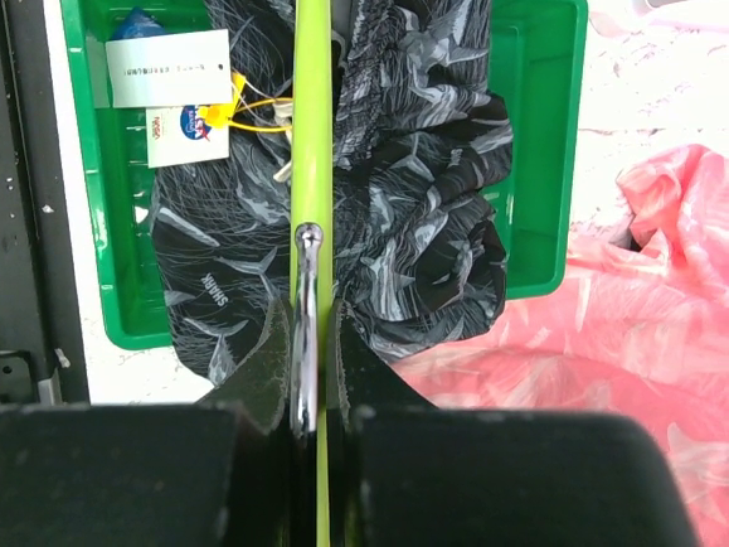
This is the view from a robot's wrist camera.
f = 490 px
[request] Suppose the image is mirrored across its vertical midline. Is the green plastic tray near x=540, y=18 then left or right of centre?
[reply] Left.
[request] Splitting the image down the middle, would the right piece hold less or more of the paper tag near x=168, y=71 than the left piece?
[reply] Less.
